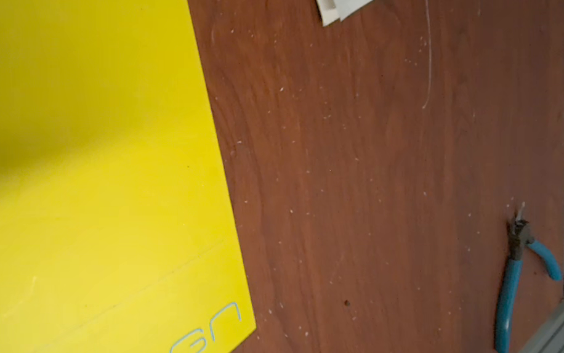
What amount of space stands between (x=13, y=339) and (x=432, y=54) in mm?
304

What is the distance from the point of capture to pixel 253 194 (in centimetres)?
22.0

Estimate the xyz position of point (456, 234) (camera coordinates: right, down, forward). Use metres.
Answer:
(0.130, 0.043, 0.378)

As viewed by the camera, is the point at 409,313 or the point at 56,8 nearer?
the point at 56,8

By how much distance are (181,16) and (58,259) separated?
109 mm

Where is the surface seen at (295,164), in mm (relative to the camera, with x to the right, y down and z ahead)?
(5, -6, 239)

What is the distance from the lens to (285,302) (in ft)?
0.810

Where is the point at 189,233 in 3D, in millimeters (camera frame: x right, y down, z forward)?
(-44, 25, 188)

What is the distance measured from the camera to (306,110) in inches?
9.48

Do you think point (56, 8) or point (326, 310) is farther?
point (326, 310)

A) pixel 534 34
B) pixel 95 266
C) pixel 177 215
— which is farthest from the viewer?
pixel 534 34

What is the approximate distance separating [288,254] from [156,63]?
0.416 ft

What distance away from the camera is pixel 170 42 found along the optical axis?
171 millimetres

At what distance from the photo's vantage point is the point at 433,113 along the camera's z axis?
0.333 metres

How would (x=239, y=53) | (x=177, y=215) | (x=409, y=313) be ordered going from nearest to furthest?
(x=177, y=215)
(x=239, y=53)
(x=409, y=313)

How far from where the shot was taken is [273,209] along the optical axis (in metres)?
0.232

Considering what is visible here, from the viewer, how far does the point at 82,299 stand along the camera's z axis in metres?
0.157

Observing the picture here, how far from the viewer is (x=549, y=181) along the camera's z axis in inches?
19.54

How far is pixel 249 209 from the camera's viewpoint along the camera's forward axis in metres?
0.219

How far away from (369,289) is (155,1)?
22.5 centimetres

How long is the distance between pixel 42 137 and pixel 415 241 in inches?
10.82

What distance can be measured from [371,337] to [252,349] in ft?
0.364

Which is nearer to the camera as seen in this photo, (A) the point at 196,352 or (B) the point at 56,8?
(B) the point at 56,8
